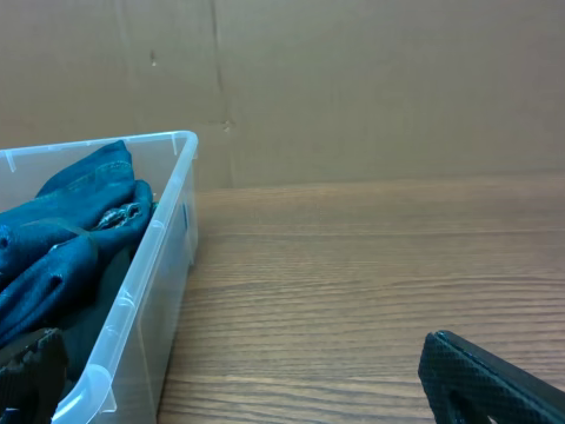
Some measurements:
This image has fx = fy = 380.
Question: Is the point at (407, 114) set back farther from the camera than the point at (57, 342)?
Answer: yes

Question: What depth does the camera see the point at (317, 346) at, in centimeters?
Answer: Approximately 32.9 cm.

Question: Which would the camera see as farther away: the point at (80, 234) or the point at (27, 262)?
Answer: The point at (80, 234) is the farther one.

